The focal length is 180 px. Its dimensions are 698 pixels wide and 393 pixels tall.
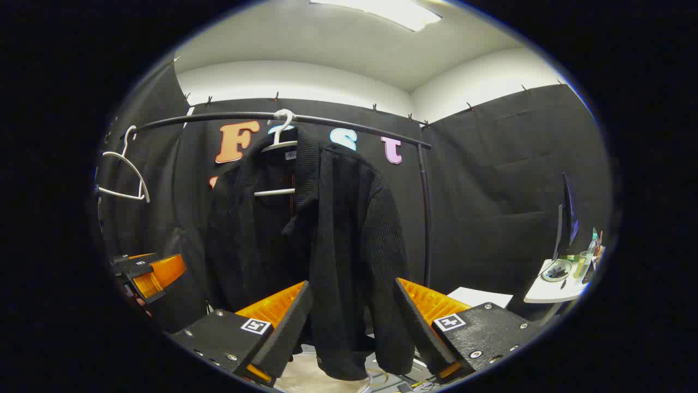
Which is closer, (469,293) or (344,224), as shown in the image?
(344,224)

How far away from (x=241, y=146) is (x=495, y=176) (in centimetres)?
166.9

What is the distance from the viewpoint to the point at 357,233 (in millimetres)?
251

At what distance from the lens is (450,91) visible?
1776mm

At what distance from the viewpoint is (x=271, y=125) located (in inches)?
39.81

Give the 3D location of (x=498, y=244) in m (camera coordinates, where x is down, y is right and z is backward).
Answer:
(0.325, 0.965, -0.810)

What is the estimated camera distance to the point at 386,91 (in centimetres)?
238.5

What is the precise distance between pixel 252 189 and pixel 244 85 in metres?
2.08

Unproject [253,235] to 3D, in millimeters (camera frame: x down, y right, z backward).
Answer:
(68, -167, -265)

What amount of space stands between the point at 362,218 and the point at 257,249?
0.631 ft

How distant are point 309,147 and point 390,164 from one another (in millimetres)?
1138

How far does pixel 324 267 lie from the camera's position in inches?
8.49

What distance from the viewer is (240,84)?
1.27m

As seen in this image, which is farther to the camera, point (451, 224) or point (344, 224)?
point (451, 224)

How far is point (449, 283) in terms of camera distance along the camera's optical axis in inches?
42.70

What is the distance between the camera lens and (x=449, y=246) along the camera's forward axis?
115.4 centimetres

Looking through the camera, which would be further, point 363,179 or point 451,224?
point 451,224

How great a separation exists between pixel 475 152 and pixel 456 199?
43.1 centimetres

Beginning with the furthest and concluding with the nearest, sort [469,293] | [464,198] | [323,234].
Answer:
1. [464,198]
2. [469,293]
3. [323,234]

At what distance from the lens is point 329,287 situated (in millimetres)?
209

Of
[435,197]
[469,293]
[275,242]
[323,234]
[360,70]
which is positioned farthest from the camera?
[360,70]

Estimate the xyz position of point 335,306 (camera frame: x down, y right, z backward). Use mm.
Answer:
(168, -21, -204)

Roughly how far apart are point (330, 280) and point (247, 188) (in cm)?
21.5
